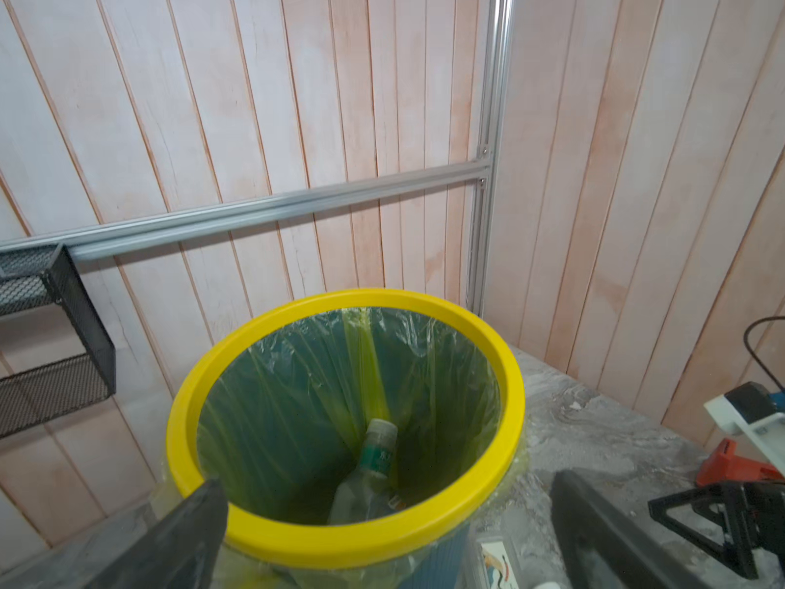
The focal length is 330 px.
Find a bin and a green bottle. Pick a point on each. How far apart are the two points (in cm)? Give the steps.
Bin: at (351, 357), depth ≈ 41.1 cm
Green bottle: at (367, 499), depth ≈ 37.9 cm
Difference in the image plane ≈ 15.0 cm
Depth difference = 41.1 − 37.9 = 3.2 cm
Distance = √(difference in the image plane² + depth difference²) = √(15.0² + 3.2²) = 15.3 cm
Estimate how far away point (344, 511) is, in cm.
37.7
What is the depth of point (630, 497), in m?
0.481
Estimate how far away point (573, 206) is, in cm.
65.8
